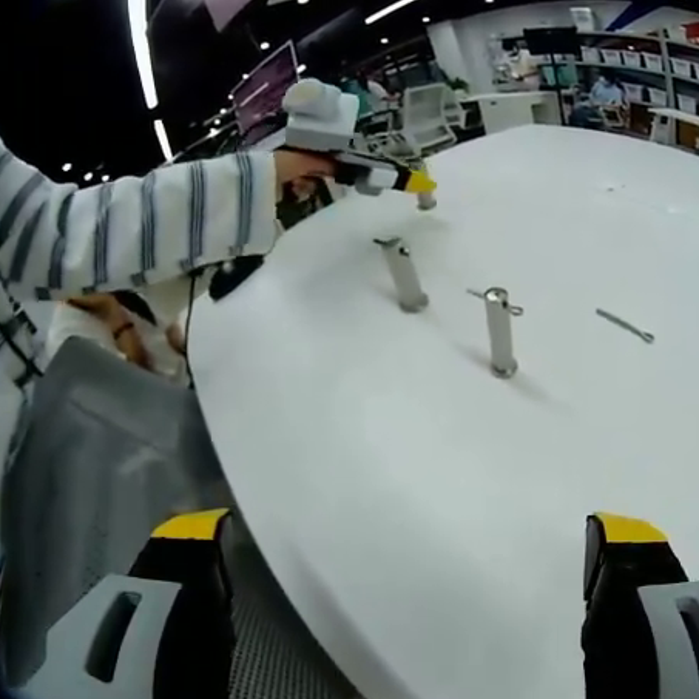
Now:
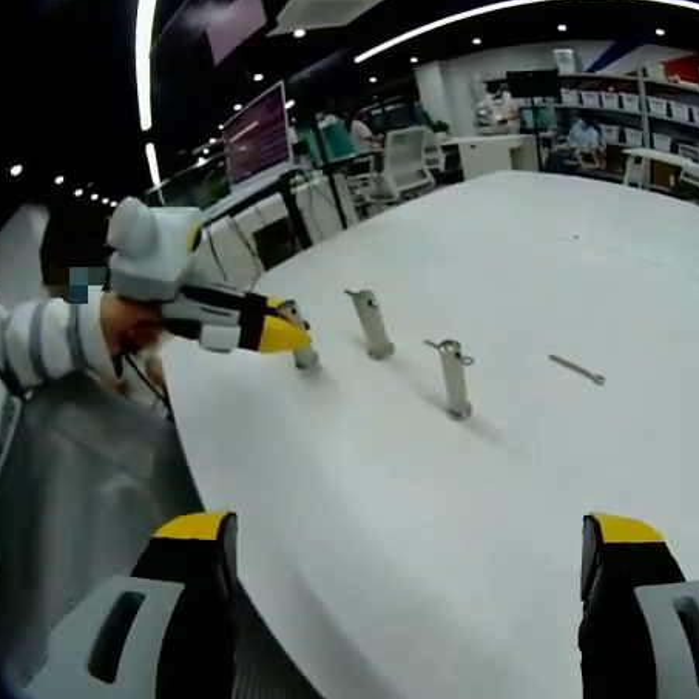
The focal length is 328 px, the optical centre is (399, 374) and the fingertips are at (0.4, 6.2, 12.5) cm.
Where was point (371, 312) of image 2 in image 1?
[403, 261]
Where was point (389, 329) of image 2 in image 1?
[422, 279]
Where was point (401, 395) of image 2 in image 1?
[439, 350]
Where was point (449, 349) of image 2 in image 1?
[495, 298]
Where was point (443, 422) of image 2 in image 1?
[485, 379]
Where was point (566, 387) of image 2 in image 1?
[614, 344]
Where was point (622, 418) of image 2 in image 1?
[672, 381]
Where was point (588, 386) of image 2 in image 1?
[637, 344]
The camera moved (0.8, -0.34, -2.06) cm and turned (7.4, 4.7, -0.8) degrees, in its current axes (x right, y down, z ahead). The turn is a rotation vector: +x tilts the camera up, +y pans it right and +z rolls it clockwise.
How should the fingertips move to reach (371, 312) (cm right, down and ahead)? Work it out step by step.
In image 1: (403, 261)
Lens distortion: small
Without the rotation = (403, 261) rotated by (-7.4, -4.7, 0.8) degrees = (378, 306)
Shift in x = 378 − 371 = 7 px, too small to triangulate
Depth by eye ≈ 27.9 cm
Right of the camera = (x − centre x) × depth ÷ focal length = (371 − 399) × 27.9 ÷ 328 = -2.4 cm
Down from the camera = (y − centre y) × depth ÷ focal length = (312 − 374) × 27.9 ÷ 328 = -5.3 cm
From the fingertips = (right, down, depth) − fingertips = (-2.4, -5.3, 27.9) − (0.4, 6.2, 12.5) = (-2.8, -11.5, 15.4) cm
Is that point where the fingertips would close? no
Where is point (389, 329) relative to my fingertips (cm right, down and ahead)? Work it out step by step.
In image 1: (422, 279)
Lens distortion: small
Without the rotation = (422, 279) rotated by (-7.4, -4.7, 0.8) degrees = (396, 324)
Shift in x = 396 − 389 = 7 px, too small to triangulate
Depth by eye ≈ 34.5 cm
Right of the camera = (x − centre x) × depth ÷ focal length = (389 − 399) × 34.5 ÷ 328 = -1.1 cm
Down from the camera = (y − centre y) × depth ÷ focal length = (329 − 374) × 34.5 ÷ 328 = -4.7 cm
From the fingertips = (right, down, depth) − fingertips = (-1.1, -4.7, 34.5) − (0.4, 6.2, 12.5) = (-1.5, -10.9, 22.0) cm
Is that point where the fingertips would close? no
